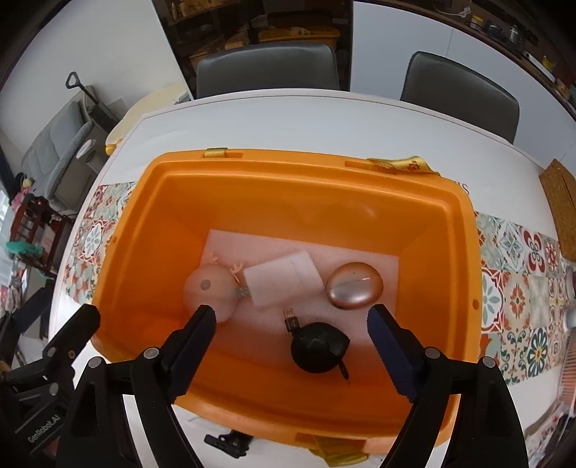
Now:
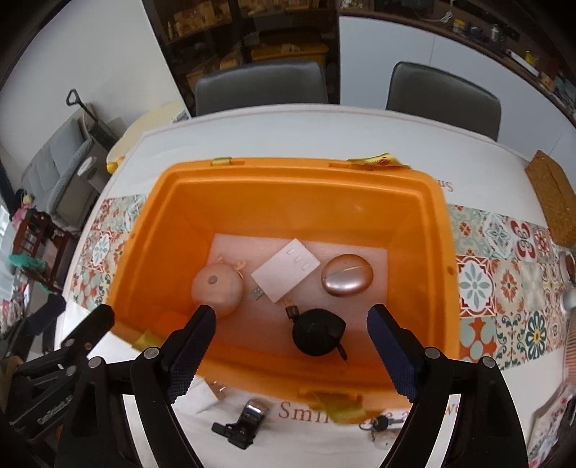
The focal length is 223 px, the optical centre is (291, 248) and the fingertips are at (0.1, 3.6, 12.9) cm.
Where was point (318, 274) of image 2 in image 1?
[322, 284]
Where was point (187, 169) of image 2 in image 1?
[176, 160]
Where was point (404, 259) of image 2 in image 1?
[417, 270]
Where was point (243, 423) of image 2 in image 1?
[237, 433]
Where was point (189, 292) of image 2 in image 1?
[181, 295]
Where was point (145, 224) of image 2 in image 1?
[131, 220]
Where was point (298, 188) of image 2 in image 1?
[306, 188]
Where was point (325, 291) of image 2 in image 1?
[330, 303]
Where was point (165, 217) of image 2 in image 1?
[152, 212]
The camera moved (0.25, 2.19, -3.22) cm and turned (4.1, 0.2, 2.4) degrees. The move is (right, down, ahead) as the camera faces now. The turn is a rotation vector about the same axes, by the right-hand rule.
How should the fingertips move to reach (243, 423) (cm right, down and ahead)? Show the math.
Same point in image 1: (237, 433)
Lens distortion: too large to triangulate
Depth by eye: about 20.2 cm
Right of the camera: about -5.8 cm
Down from the camera: about 21.1 cm
Offset = (right, down, depth) - fingertips = (-5.8, 21.1, 20.2) - (0.1, 3.6, 12.9) = (-5.9, 17.5, 7.3) cm
Between the fingers? no
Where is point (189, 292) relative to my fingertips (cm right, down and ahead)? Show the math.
Same point in image 1: (181, 295)
Lens distortion: noticeable, but triangulation still works here
Corrected for the turn = (181, 295) rotated by (-4.1, -0.2, -2.4) degrees = (180, 317)
Disparity in y = 317 - 292 = 25 px
Pixels from centre = 317 - 248 = 69 px
Depth = (focal length * move down - pixels from centre * move ahead) / disparity = (223 * 2.19 - 69 * (-3.22)) / 25 = (488.37 - (-222.18)) / 25 = 710.55 / 25 = 28.4 cm
Right of the camera: about -14.3 cm
Down from the camera: about 6.2 cm
Offset = (right, down, depth) - fingertips = (-14.3, 6.2, 28.4) - (0.1, 3.6, 12.9) = (-14.4, 2.6, 15.5) cm
Between the fingers? no
